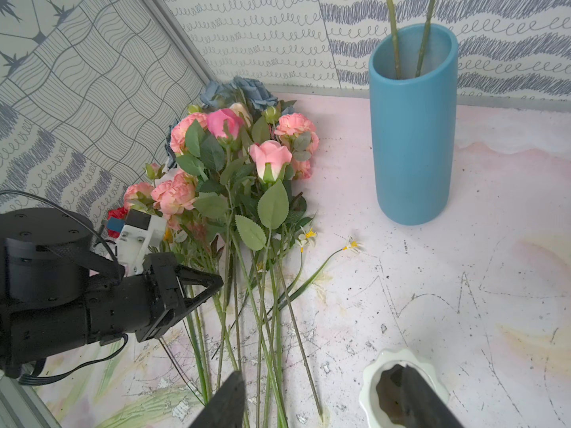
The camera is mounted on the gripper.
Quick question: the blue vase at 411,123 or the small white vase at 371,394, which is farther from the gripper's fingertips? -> The blue vase.
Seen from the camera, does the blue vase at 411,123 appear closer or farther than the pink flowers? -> Closer.
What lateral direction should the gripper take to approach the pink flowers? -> Left.
